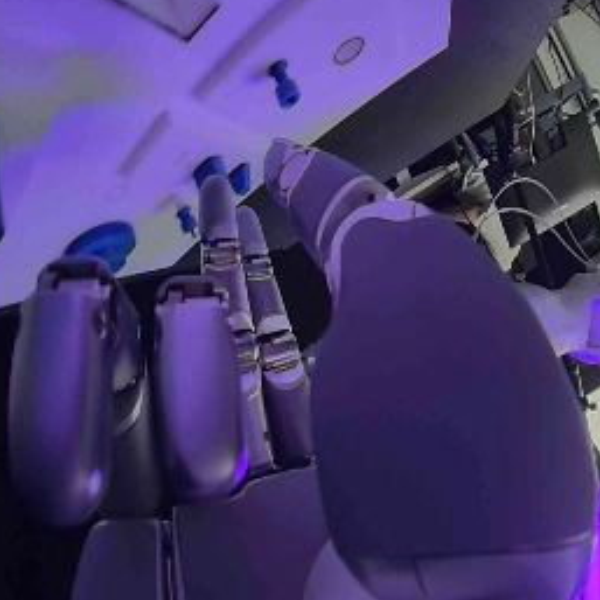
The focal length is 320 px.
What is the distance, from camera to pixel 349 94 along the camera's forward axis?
0.242 meters

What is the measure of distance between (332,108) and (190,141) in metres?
0.127

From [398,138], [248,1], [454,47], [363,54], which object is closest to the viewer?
[248,1]

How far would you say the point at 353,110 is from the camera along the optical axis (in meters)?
0.287

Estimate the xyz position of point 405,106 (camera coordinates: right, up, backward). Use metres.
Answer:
(0.123, 0.186, -0.333)

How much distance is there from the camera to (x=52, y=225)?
0.180 m

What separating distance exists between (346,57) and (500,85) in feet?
1.380

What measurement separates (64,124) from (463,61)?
373 mm

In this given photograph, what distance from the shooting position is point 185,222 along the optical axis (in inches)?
10.06

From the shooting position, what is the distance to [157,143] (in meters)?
0.178

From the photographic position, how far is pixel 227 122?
0.634 ft

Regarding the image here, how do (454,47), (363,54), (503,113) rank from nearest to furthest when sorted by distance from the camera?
(363,54) < (454,47) < (503,113)

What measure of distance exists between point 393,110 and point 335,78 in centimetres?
15.7

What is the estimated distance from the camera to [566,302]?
0.350 meters

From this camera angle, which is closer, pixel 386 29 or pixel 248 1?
pixel 248 1

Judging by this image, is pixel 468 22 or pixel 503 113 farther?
pixel 503 113

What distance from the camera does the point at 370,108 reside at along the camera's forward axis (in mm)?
301

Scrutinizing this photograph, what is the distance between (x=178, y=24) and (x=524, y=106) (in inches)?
58.91

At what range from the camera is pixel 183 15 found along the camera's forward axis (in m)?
0.091

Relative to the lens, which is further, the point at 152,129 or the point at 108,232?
the point at 108,232

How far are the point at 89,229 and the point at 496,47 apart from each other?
1.472 ft

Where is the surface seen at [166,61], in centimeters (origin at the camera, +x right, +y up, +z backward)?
(-6.7, 9.1, -12.9)

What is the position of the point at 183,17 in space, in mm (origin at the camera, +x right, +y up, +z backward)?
(-44, 81, -92)
